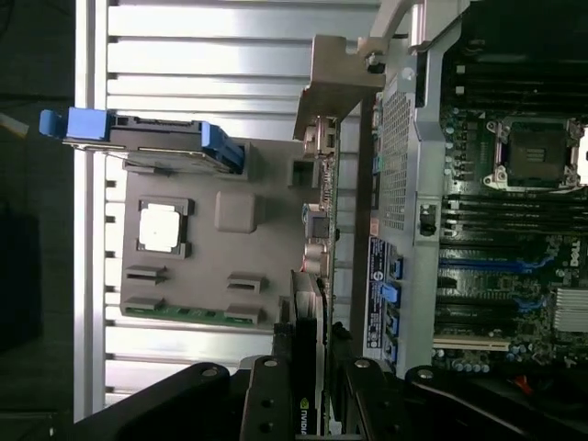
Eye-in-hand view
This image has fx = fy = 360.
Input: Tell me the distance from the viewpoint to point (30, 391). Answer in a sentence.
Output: The camera sees point (30, 391) at a depth of 129cm.
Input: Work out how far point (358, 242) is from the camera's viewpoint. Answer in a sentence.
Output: Point (358, 242) appears at a camera distance of 38cm.
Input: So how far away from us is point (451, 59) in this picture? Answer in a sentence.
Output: Along the camera's viewing axis, point (451, 59) is 36cm out.
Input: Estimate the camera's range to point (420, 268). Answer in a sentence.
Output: The camera depth at point (420, 268) is 23cm.
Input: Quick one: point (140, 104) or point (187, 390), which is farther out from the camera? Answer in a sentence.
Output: Of point (187, 390) and point (140, 104), the more remote from the camera is point (140, 104).
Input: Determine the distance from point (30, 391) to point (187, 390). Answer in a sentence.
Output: Measured point to point, point (30, 391) and point (187, 390) are 161cm apart.
